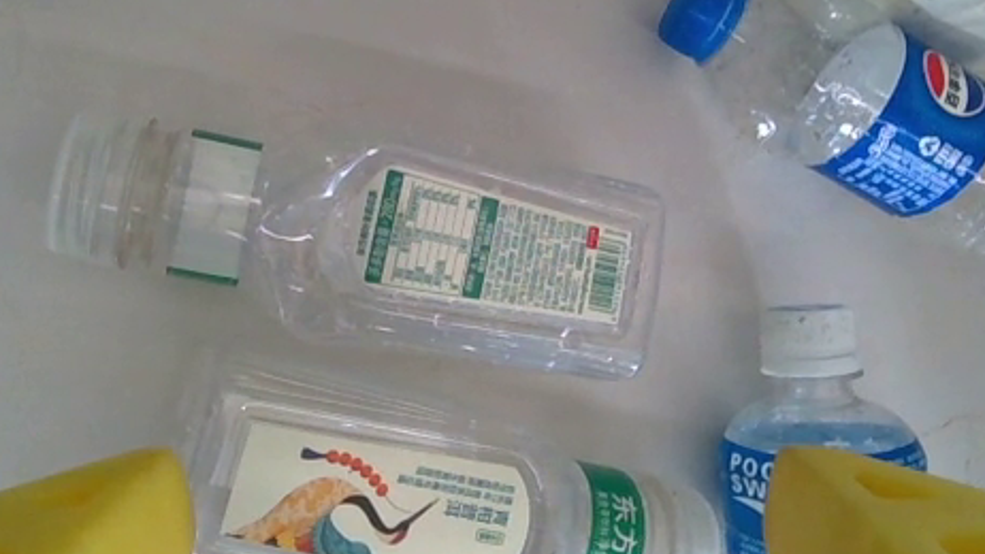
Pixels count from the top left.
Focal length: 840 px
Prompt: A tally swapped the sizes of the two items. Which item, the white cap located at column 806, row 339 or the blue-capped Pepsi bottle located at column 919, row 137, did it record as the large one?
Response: The white cap

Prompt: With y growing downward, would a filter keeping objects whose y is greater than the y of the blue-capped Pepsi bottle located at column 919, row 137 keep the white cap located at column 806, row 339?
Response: Yes

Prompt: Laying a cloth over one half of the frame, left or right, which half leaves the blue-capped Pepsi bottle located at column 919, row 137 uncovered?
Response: Left

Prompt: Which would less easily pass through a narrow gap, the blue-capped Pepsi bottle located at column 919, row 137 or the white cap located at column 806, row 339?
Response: The blue-capped Pepsi bottle

